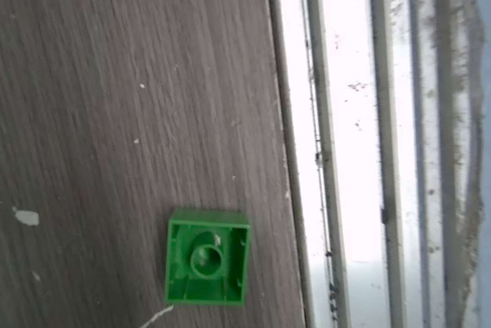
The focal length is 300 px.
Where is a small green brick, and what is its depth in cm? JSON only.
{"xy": [207, 236], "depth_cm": 12.1}
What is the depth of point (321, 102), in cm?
13.6
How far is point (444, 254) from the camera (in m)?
0.151
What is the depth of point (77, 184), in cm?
12.9
